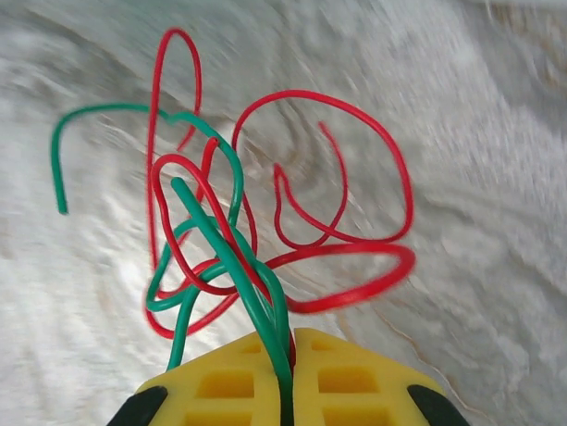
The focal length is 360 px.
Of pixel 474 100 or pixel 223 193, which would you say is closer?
pixel 474 100

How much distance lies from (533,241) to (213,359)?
0.442 feet

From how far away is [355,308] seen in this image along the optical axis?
157 mm

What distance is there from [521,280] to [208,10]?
234mm

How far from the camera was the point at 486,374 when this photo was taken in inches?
5.36

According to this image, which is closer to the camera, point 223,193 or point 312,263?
point 312,263

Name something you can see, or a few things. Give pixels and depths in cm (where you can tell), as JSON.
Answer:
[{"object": "cables", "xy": [235, 256]}, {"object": "marble-patterned table", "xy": [503, 219], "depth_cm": 14.9}]

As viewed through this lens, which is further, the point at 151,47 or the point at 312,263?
the point at 151,47

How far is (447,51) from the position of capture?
0.579 feet

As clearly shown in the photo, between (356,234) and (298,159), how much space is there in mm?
49

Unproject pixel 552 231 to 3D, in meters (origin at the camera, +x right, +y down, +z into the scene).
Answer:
(0.107, 0.008, 0.142)

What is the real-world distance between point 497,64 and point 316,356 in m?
0.164

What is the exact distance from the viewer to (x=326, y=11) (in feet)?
0.675

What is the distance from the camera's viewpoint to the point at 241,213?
7.35 inches

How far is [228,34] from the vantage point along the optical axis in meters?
0.224

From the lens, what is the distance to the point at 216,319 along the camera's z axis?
175mm

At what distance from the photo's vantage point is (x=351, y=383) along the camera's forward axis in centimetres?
7.2

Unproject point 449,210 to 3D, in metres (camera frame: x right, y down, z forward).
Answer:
(0.072, -0.001, 0.156)
